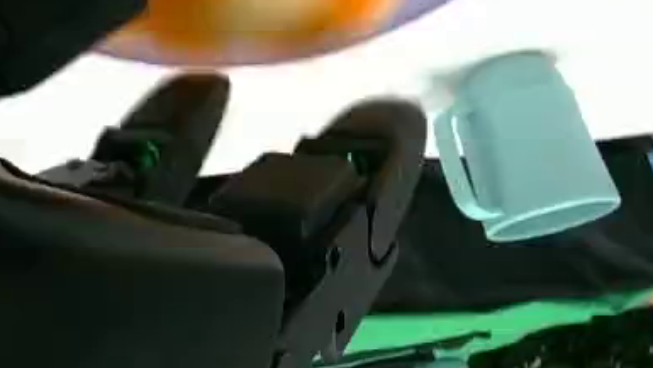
Input: If you swept your gaze across the photo from one side edge to the other, which edge, right or left, should you start from to reach the mug as late as possible?
Output: Left.
Input: Sweeping sideways from the photo's centre, which direction gets you to the edge without ever passing the mug, right or left?
Output: Left.
